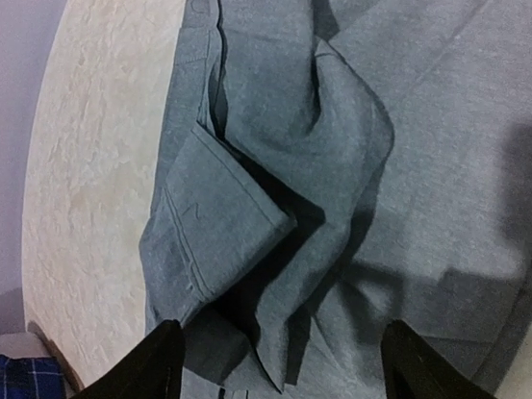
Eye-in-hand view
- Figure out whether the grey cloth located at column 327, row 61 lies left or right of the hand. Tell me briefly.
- Hmm, right.
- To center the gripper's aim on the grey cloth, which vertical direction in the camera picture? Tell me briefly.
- Shift up, then it points at the grey cloth.
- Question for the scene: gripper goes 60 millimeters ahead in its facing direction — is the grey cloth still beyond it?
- Yes.
